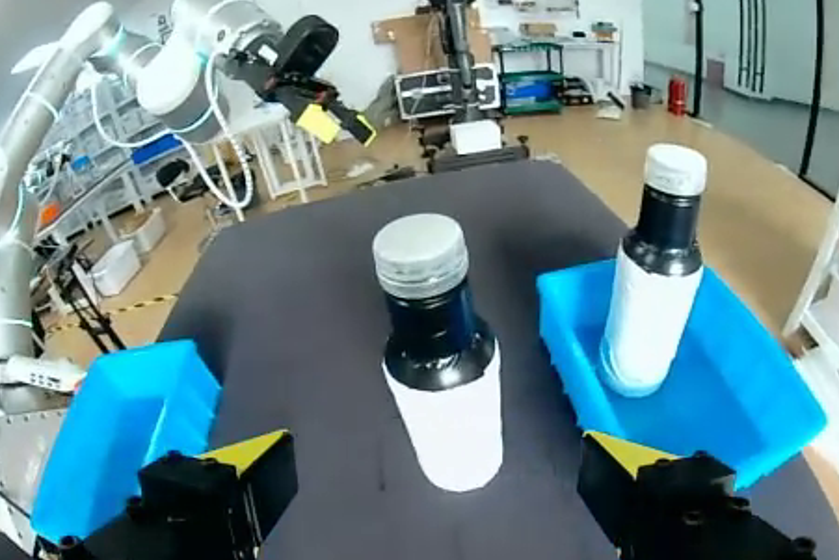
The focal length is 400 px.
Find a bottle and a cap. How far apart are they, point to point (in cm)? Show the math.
Bottle: at (659, 261), depth: about 22.4 cm
Cap: at (421, 252), depth: about 15.6 cm
Offset in the image plane: about 14.3 cm
Depth offset = 22.4 - 15.6 = 6.8 cm
Straight-line distance = sqrt(offset in the image plane^2 + depth offset^2) = sqrt(14.3^2 + 6.8^2) = 15.8 cm
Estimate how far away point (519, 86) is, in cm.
346.7
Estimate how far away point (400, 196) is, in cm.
65.5
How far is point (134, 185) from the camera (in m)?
3.133
